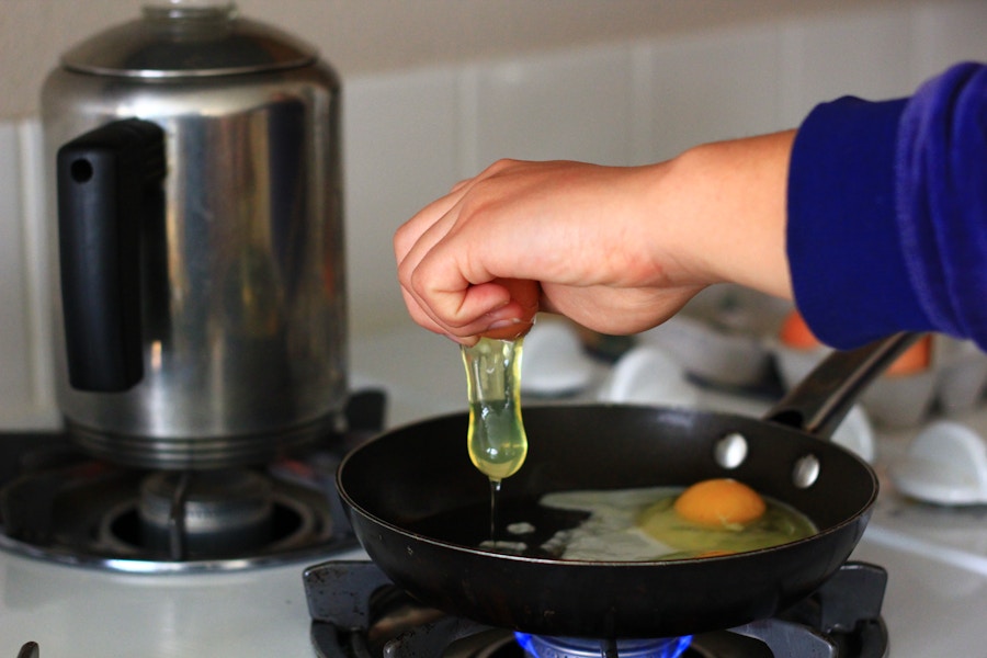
- Camera distance of the frying pan seen at column 617, row 453 (cm)? Round it. Reply in plain English.
- The frying pan seen at column 617, row 453 sits 92 cm from the camera.
- what depth is the pan rim at
(Unit: cm) Round it. Reply in plain English.
- The z-distance from the camera to the pan rim is 71 cm.
- how big is the pan rim lengthwise
(Unit: cm) Round it. Reply in plain English.
- The true length of the pan rim, not its pixel size, is 20 cm.
